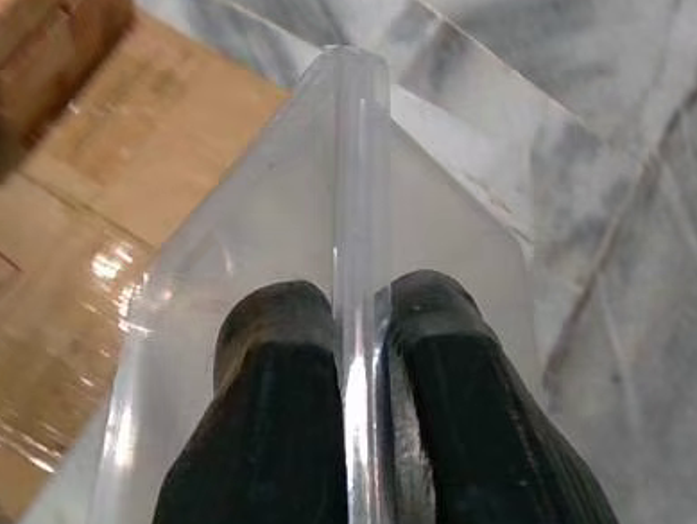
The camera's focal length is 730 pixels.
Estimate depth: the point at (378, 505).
Approx. 70mm.
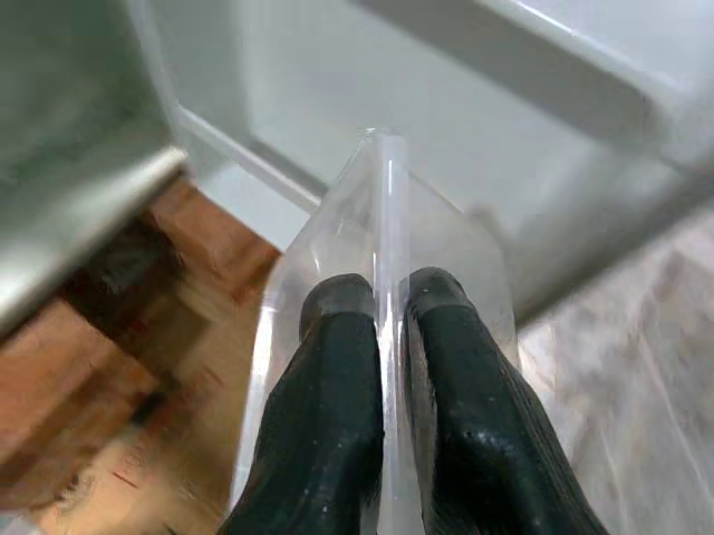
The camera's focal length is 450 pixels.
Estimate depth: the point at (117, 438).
Approx. 632mm.
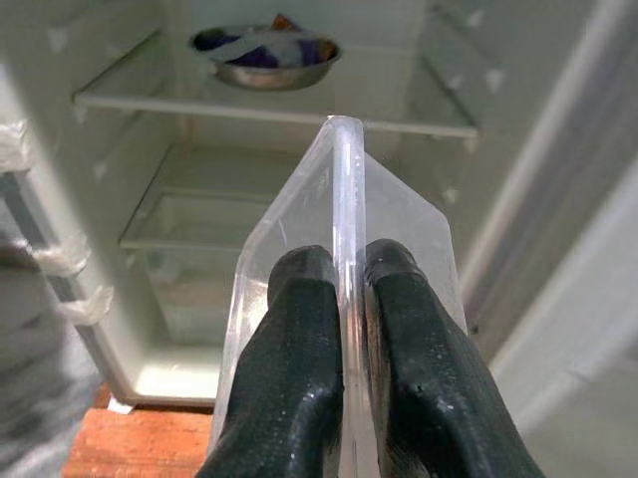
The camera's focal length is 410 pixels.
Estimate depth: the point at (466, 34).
Approx. 435mm.
